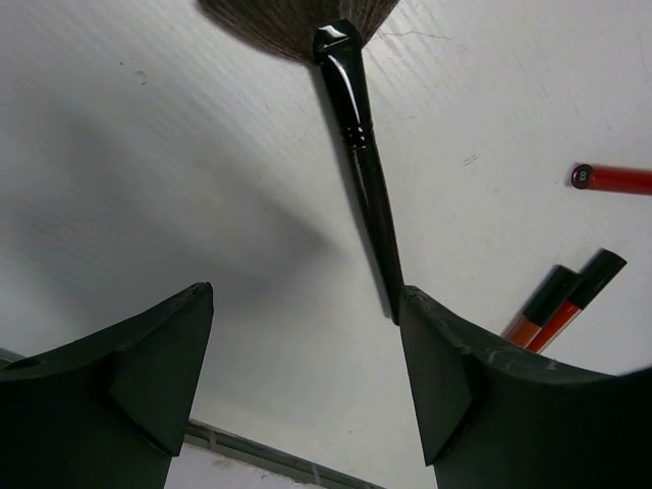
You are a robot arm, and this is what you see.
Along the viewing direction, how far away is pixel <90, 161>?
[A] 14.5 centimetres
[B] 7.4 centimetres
A
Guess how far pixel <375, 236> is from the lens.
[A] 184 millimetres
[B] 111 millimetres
A
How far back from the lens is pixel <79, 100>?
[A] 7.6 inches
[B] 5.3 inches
B
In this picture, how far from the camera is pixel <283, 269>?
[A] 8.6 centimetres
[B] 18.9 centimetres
B
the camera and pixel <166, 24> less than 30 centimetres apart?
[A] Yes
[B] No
A
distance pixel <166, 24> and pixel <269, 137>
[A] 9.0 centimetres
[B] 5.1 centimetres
B
